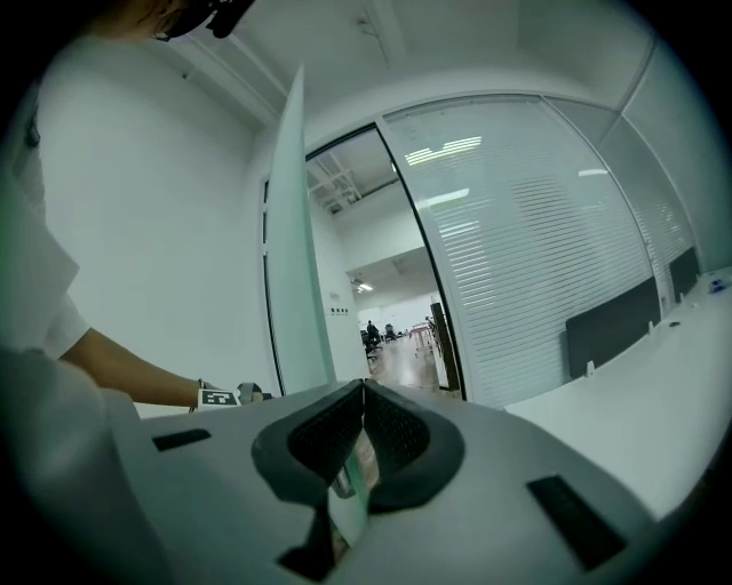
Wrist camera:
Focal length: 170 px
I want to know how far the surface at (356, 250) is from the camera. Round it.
Roughly 276 cm
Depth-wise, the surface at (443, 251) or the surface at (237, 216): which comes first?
The surface at (443, 251)
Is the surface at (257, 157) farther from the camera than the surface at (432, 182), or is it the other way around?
The surface at (257, 157)
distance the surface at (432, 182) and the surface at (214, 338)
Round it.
Roughly 138 cm
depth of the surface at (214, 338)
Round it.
Roughly 76 cm
